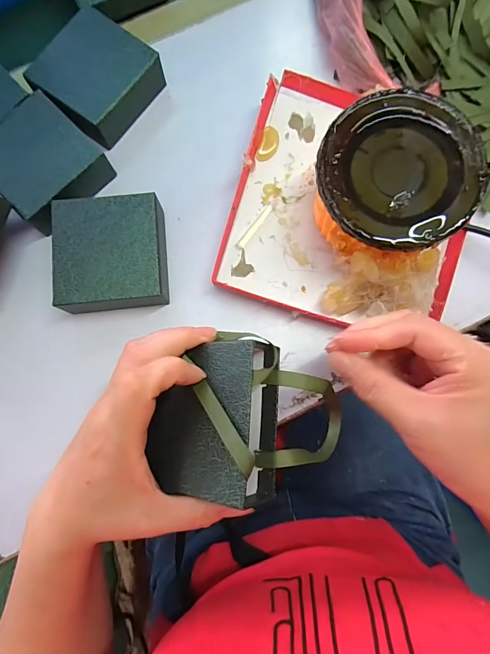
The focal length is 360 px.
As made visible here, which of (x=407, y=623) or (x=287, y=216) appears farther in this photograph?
(x=287, y=216)

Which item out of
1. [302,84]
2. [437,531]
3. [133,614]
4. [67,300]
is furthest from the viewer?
[133,614]

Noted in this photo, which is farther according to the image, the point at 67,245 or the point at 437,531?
the point at 437,531

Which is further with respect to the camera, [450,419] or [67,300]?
[67,300]

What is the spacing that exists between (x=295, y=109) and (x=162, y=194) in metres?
0.147

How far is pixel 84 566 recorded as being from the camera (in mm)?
231

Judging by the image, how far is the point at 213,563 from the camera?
35.8cm

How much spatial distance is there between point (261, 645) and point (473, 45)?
0.514 meters

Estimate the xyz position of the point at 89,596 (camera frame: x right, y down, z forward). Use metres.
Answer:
(-0.113, 0.196, 0.259)

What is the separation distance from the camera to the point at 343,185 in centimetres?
25.7

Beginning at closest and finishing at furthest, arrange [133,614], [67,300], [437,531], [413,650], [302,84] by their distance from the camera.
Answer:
1. [413,650]
2. [67,300]
3. [302,84]
4. [437,531]
5. [133,614]

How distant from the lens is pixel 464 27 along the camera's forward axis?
34.5cm

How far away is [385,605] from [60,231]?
35.6 cm

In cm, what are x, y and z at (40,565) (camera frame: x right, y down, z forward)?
(-13.0, 15.1, 22.4)

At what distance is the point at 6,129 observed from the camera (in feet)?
1.041

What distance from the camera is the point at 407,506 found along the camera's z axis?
0.405 meters

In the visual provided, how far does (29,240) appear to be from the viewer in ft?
1.070

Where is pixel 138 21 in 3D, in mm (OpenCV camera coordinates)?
(-110, -316, 365)

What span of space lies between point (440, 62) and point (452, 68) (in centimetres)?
1.7

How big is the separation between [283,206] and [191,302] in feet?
0.399

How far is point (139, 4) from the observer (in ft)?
1.192

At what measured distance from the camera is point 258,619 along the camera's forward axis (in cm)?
21.9

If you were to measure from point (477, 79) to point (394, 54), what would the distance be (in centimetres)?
8.8
